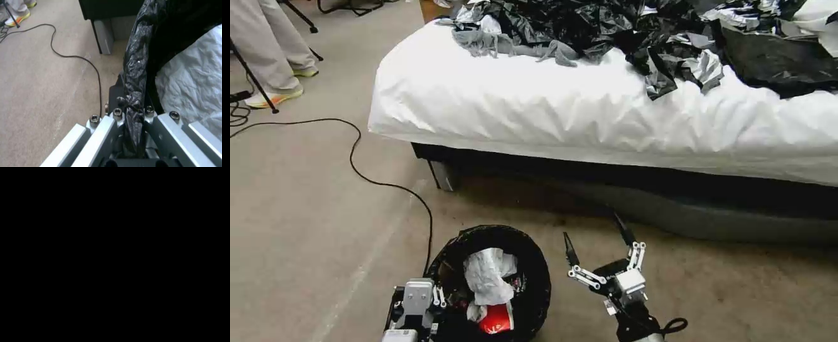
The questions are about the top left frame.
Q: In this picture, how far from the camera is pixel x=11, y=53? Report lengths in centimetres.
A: 93.3 cm.
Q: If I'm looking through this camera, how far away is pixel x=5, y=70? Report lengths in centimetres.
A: Pixel x=5, y=70 sits about 80.8 cm away.
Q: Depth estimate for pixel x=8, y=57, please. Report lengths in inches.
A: Looks like 35.5 in.
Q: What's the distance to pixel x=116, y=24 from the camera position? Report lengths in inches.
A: Maybe 26.1 in.
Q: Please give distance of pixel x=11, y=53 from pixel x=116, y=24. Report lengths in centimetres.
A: They're about 91.3 cm apart.
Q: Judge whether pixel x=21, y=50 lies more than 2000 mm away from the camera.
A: no
